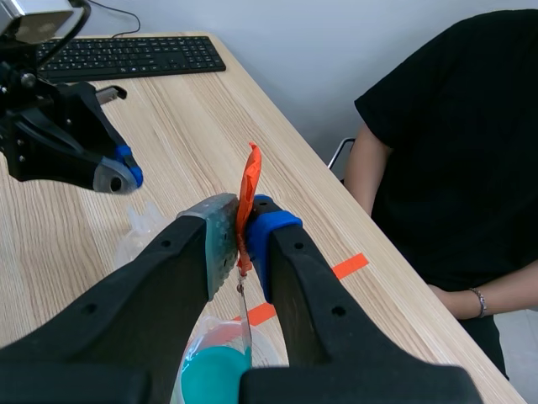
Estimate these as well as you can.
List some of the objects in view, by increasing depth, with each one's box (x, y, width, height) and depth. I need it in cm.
- clear plastic cup: [171, 316, 112, 88], 31.4 cm
- orange tape strip: [234, 253, 134, 73], 41.4 cm
- black keyboard: [37, 36, 189, 46], 60.5 cm

